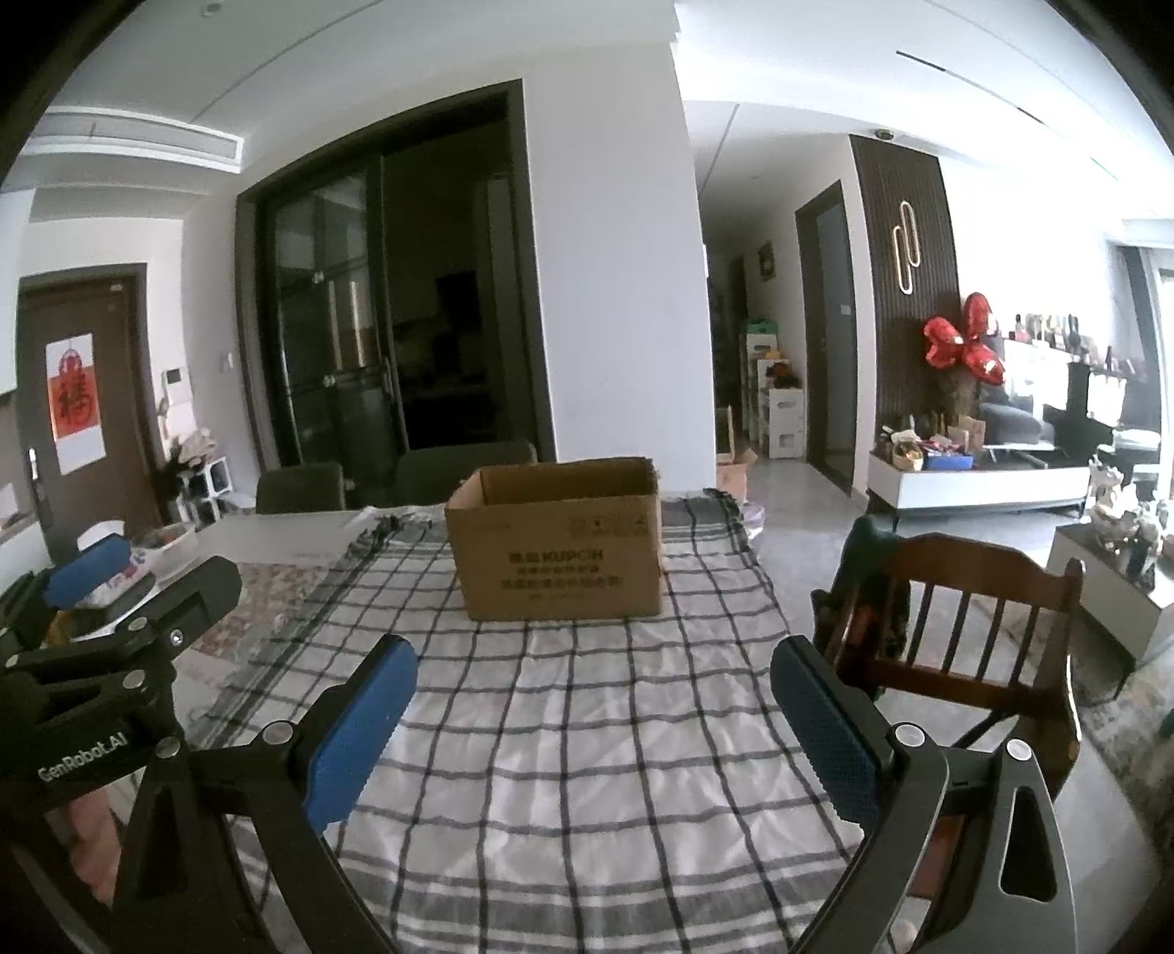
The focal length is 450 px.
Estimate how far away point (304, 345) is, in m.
1.735
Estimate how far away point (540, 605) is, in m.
0.511
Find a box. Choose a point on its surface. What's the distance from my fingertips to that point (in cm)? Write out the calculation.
Where the fingertips would meet: at (598, 630), depth ≈ 12.9 cm
Box: at (548, 541), depth ≈ 47.6 cm
Ahead = object depth - fingertip depth = 47.6 - 12.9 = 34.7 cm
Right of the fingertips ≈ -4.9 cm
Down from the fingertips ≈ 0.1 cm
Straight-line distance = √(ahead² + right² + down²) = √(34.7² + (-4.9)² + 0.1²) = 35.0 cm
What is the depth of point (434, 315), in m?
1.709
